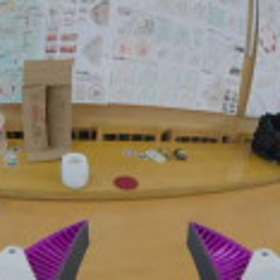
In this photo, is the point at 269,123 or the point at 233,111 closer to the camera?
the point at 269,123

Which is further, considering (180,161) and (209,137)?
(209,137)

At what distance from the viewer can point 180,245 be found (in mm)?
554

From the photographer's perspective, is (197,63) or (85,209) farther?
(197,63)

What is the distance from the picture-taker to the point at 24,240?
1.555ft

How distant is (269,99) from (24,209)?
1.621 m

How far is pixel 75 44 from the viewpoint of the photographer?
36.23 inches

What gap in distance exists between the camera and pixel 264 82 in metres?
1.259

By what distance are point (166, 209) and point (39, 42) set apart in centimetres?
95.6

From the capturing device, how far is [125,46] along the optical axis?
3.230ft

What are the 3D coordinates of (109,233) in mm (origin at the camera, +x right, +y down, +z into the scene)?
(-92, 275, 571)

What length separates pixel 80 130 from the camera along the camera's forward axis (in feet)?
3.630

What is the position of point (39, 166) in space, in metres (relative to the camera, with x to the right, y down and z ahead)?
(-0.405, 0.104, 0.771)

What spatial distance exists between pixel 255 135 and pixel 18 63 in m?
1.420

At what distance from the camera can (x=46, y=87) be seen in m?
0.824

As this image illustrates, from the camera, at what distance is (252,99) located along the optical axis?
1280mm

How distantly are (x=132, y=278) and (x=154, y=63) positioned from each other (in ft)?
3.190
